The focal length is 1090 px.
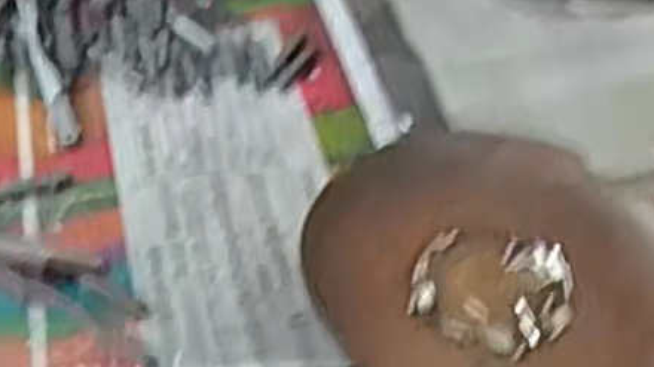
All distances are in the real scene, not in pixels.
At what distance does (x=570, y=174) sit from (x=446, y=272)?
0.059m

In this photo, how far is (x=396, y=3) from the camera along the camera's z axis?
1.489 feet

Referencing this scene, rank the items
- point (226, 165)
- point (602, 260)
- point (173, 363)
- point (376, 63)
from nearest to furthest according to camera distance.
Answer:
1. point (173, 363)
2. point (602, 260)
3. point (226, 165)
4. point (376, 63)

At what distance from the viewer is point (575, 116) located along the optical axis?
39.4 centimetres

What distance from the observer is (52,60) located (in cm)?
39.3

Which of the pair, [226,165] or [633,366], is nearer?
[633,366]

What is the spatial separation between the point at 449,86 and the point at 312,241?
0.117 meters

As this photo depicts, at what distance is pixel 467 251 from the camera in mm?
340

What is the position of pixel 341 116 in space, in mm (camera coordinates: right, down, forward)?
(5, -24, 396)

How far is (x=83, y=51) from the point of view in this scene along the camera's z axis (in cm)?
40.9

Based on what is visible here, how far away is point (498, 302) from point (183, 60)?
0.515 ft

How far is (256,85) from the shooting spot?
403 millimetres

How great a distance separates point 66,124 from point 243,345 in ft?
0.387

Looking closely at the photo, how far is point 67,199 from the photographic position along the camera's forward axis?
35.5cm

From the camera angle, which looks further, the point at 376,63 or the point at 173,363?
the point at 376,63

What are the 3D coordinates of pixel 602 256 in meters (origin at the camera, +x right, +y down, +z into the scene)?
(0.084, 0.022, 0.337)

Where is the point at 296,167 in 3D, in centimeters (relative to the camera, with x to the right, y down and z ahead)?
(-1.0, -0.6, 37.3)

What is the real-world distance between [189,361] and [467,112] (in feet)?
0.512

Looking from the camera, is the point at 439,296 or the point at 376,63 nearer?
the point at 439,296

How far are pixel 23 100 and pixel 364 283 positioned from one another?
15.3cm

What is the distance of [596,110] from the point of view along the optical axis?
0.398 meters

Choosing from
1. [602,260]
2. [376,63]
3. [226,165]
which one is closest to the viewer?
[602,260]

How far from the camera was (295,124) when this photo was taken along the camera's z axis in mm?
389
